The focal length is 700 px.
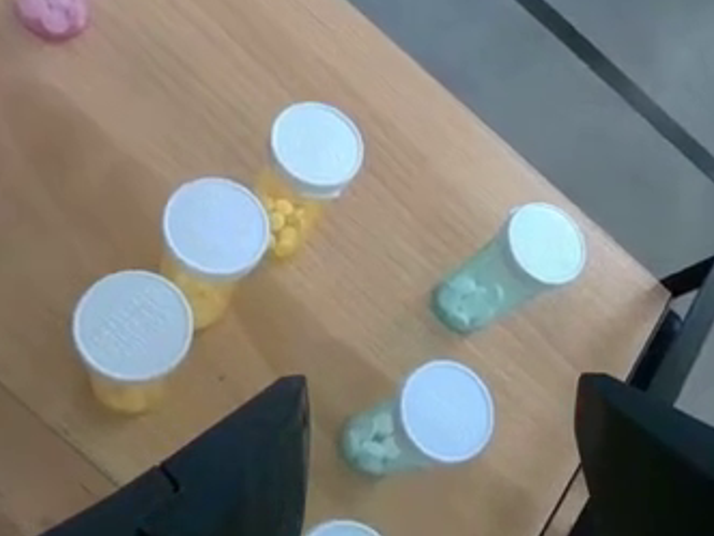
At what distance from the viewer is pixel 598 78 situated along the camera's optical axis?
177.6cm

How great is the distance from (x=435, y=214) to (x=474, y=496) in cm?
10.6

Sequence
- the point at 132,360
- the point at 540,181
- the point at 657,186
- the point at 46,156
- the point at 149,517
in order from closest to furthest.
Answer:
the point at 149,517 < the point at 132,360 < the point at 46,156 < the point at 540,181 < the point at 657,186

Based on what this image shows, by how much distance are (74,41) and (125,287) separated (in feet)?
0.426

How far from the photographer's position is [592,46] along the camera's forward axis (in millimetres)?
1813

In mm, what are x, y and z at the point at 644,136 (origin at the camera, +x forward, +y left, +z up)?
(1758, -737, 336)

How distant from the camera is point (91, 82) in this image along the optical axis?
24.8cm

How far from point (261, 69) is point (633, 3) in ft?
6.412

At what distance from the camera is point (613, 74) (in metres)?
1.802

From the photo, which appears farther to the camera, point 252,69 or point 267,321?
point 252,69

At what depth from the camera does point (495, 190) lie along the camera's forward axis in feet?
0.936

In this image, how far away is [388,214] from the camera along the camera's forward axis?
266 mm

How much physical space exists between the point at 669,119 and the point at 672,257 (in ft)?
1.335

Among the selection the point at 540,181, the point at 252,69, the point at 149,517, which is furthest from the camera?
the point at 540,181

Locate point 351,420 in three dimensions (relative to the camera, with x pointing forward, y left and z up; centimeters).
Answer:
(23.1, 0.1, -5.1)

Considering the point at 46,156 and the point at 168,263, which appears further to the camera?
the point at 46,156

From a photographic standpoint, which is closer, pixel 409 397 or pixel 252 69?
pixel 409 397

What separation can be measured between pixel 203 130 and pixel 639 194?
1622 millimetres

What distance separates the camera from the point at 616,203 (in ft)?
5.421

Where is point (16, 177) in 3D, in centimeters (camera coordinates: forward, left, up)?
(22.7, 10.9, 2.9)

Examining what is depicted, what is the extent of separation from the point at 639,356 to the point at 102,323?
0.211 metres

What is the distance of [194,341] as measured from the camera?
8.94 inches

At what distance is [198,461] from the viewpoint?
0.076 meters
